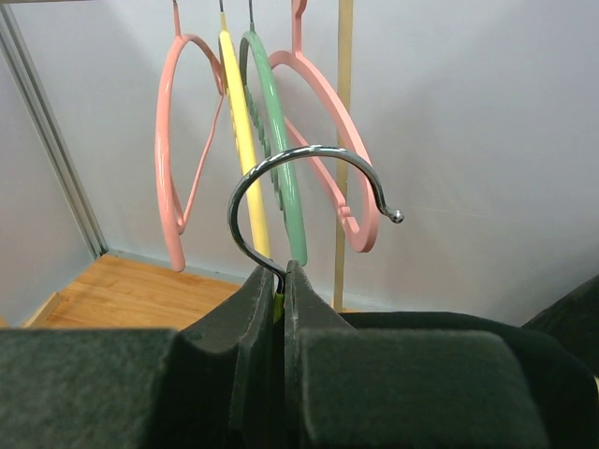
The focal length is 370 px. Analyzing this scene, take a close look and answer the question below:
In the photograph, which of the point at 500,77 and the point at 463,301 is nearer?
the point at 500,77

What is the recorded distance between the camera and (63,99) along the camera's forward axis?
0.725 m

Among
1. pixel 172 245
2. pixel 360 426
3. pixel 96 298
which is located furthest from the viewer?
pixel 96 298

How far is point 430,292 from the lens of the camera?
696mm

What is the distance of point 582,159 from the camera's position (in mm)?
494

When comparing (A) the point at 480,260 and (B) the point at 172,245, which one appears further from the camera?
(A) the point at 480,260

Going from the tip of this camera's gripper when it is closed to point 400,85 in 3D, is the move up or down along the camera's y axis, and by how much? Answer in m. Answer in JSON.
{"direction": "up", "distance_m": 0.215}

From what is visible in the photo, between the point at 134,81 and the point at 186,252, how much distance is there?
1.260ft

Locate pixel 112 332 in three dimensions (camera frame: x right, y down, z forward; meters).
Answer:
(-0.017, 0.010, 0.034)

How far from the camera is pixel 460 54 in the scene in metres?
0.475

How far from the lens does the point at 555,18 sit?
0.426 metres

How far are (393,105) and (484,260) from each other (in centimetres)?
31.2

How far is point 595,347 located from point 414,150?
33.3 centimetres

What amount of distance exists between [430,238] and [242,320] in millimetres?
603

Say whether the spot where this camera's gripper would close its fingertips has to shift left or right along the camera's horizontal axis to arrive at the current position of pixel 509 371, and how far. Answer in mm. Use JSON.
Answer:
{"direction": "right", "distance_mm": 25}

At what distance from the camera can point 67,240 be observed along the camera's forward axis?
0.862 meters

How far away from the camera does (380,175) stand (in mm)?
603

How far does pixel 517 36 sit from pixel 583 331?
362mm

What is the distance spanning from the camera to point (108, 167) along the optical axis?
78.9 centimetres

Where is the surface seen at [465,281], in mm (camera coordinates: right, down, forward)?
(307, 107, 659)

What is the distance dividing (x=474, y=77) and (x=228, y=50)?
0.342 m

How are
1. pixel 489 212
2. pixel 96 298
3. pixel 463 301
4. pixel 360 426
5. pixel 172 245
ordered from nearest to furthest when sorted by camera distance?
pixel 360 426 → pixel 172 245 → pixel 489 212 → pixel 463 301 → pixel 96 298

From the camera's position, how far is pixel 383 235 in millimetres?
662

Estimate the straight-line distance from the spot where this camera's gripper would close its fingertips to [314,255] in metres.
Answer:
0.592

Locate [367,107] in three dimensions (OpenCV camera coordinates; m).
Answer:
(0.107, -0.174, 0.551)

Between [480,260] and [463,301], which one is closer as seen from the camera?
[480,260]

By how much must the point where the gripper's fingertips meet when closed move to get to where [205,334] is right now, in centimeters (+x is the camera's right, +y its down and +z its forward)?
(-1.2, 0.4, -7.4)
